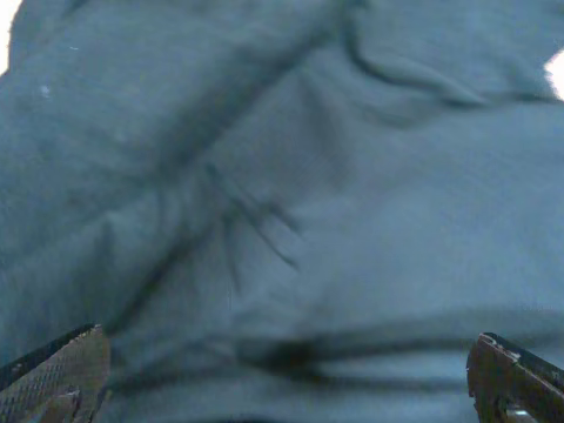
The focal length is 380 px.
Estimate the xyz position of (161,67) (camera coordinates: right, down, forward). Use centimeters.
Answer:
(-5.9, -7.1, 18.9)

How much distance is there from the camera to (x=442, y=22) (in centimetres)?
20.6

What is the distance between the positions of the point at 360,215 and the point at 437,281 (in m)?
0.056

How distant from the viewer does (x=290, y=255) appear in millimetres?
195

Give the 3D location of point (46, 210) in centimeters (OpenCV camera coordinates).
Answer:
(-11.0, 0.0, 17.9)

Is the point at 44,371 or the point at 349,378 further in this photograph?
the point at 349,378

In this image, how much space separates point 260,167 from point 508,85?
0.147 meters

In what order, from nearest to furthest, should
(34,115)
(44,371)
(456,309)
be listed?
1. (44,371)
2. (34,115)
3. (456,309)

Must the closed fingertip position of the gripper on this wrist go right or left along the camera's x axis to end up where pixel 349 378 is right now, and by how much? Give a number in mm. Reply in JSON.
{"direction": "right", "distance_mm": 34}

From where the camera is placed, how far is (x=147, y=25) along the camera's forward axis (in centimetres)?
18.8

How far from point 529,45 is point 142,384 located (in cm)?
27.6

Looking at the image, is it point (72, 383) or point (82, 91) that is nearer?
point (72, 383)

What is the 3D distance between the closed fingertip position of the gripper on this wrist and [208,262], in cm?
10.3

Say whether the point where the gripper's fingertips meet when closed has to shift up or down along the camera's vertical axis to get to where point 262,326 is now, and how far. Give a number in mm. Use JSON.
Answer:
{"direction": "down", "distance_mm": 24}

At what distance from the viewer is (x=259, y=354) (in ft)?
0.633

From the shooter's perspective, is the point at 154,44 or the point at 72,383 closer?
the point at 72,383

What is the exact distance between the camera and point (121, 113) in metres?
0.187

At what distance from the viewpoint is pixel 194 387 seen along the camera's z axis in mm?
189

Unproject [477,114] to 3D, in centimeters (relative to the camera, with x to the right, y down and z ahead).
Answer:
(10.8, -5.4, 20.8)

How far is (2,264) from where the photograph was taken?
0.178 m

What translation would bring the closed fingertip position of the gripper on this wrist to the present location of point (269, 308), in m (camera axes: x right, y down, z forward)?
(-0.008, 0.015, 0.099)

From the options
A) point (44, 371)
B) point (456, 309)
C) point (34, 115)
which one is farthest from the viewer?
point (456, 309)

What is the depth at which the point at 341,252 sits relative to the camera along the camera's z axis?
0.651 feet

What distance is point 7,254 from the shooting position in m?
0.178

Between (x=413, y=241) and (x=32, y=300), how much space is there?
7.52 inches

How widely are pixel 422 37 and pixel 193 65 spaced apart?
0.123 m

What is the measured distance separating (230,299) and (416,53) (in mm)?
163
